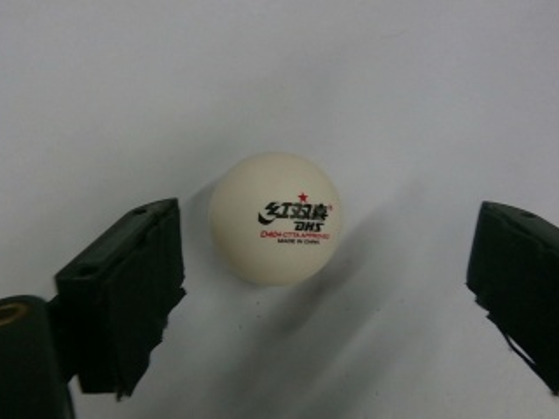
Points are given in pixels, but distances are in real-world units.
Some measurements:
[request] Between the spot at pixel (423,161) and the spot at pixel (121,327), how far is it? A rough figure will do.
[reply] Straight line: 120 mm.
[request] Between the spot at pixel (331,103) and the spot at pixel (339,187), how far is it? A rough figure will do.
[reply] Straight line: 36 mm.
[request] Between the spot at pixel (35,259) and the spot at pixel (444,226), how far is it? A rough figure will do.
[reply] Straight line: 141 mm.
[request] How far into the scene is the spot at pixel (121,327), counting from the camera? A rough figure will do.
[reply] 68 mm from the camera.
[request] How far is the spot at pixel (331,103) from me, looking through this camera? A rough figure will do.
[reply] Close to 150 mm.
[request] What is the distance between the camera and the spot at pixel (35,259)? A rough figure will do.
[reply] About 126 mm.
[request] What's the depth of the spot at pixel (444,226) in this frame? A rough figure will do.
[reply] It's roughly 137 mm from the lens.
